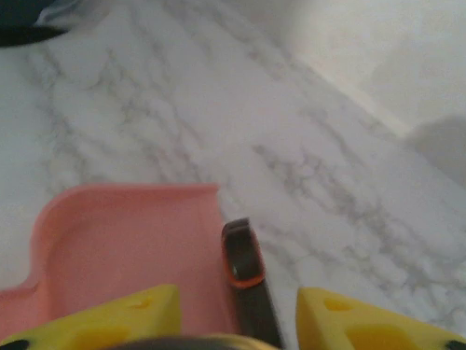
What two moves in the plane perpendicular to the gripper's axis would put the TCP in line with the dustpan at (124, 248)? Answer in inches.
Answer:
2.8 to the left and 2.9 down
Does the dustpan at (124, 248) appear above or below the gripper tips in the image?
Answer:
above
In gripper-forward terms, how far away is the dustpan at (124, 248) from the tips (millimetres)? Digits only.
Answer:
116
